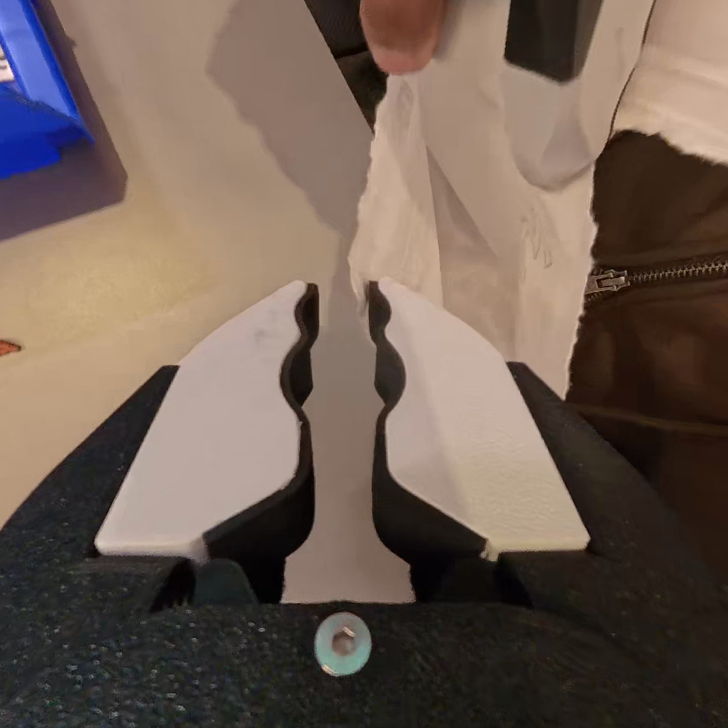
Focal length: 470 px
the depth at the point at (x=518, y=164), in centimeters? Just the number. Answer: 11.6
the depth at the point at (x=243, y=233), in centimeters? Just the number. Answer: 24.6
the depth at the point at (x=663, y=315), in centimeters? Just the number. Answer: 21.7
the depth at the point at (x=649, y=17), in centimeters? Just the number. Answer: 9.1
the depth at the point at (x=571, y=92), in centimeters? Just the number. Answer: 8.3
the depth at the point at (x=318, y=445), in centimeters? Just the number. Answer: 27.2
